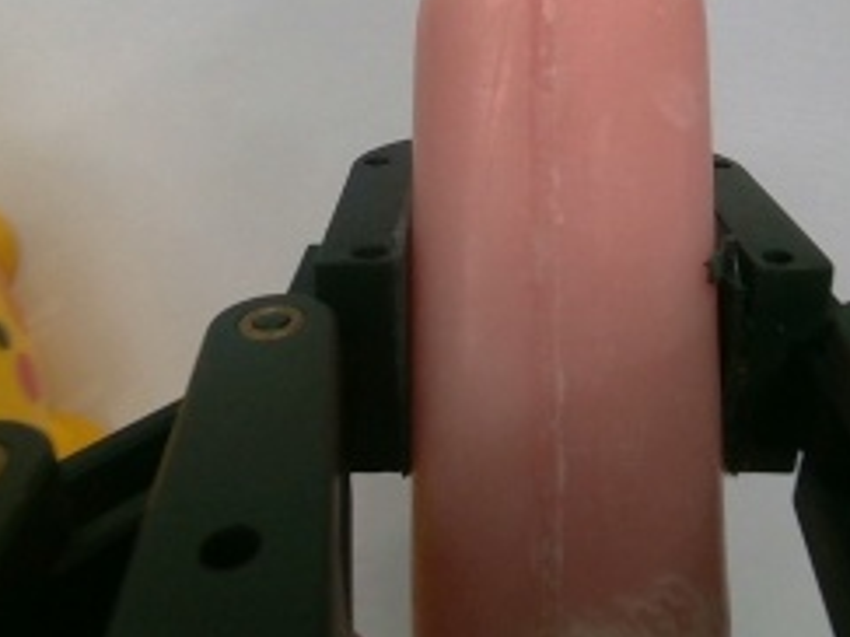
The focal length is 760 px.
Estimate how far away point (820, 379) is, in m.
0.077
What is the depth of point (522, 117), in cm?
7.9
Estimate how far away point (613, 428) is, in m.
0.076
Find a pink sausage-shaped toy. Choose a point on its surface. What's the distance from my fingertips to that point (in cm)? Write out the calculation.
Where the fingertips would meet: at (527, 191), depth ≈ 10.8 cm
Pink sausage-shaped toy: at (561, 190), depth ≈ 7.8 cm
Forward = object depth − fingertip depth = 7.8 − 10.8 = -3.0 cm
Right of the fingertips ≈ 0.2 cm
Down from the fingertips ≈ 0.1 cm
Distance = √(forward² + right² + down²) = √((-3.0)² + 0.2² + 0.1²) = 3.0 cm
